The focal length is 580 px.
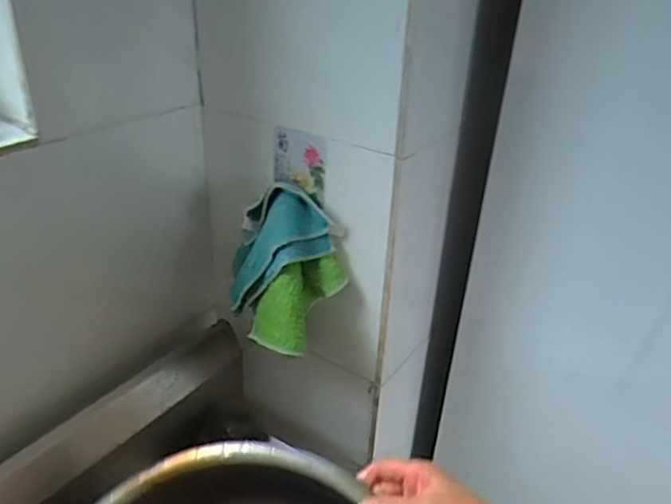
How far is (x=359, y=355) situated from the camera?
2.263 ft

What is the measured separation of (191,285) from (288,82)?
28.8 cm

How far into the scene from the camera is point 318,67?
59.7 centimetres

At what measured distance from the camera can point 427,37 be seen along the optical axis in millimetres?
481

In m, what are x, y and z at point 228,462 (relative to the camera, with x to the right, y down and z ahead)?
(-0.096, 0.188, 0.517)

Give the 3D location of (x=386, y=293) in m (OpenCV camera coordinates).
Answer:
(0.056, 0.045, 0.635)

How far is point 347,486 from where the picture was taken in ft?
1.65

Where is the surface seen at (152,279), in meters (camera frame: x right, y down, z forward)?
(-0.235, 0.035, 0.739)

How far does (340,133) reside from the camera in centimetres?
67.3

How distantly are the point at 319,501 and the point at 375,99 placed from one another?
1.280ft

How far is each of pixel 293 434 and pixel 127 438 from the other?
22.3 centimetres

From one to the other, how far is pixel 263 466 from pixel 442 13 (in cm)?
40.6

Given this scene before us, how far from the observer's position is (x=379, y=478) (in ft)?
1.66

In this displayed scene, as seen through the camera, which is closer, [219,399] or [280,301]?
[280,301]

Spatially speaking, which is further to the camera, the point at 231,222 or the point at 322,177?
the point at 231,222

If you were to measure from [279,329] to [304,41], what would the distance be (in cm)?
29.9

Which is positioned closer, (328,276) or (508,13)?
(508,13)

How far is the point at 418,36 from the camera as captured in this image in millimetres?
490

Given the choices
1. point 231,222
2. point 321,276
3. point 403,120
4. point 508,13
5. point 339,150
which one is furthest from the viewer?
point 231,222

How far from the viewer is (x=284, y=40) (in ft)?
1.93

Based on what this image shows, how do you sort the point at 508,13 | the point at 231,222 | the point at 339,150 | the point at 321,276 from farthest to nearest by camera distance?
1. the point at 231,222
2. the point at 321,276
3. the point at 339,150
4. the point at 508,13

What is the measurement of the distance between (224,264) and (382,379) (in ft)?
0.82

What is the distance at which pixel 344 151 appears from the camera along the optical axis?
0.57 metres
